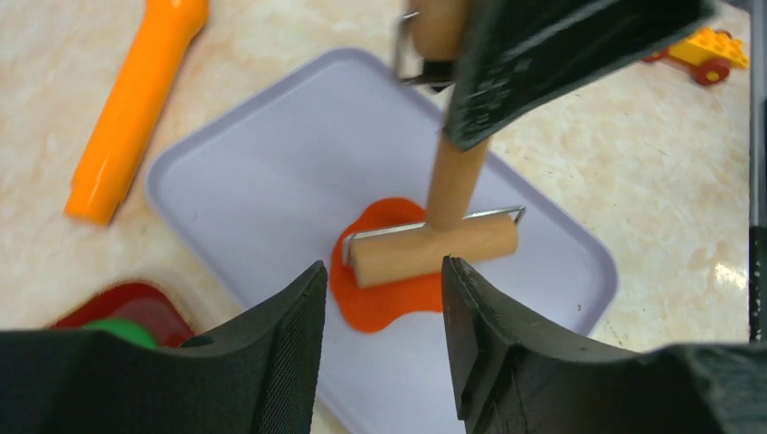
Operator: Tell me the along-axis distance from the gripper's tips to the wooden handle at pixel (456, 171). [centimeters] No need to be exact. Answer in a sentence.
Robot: Ignoring sideways offset, the wooden handle at pixel (456, 171) is ahead of the fingertips along the gripper's pointing direction by 4 cm.
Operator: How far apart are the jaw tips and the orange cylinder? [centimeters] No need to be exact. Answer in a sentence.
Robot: The gap from the gripper tips to the orange cylinder is around 24 cm.
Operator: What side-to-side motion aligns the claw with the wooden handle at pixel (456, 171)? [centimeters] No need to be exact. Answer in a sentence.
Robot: The side offset from the fingertips to the wooden handle at pixel (456, 171) works out to 3 cm to the right.
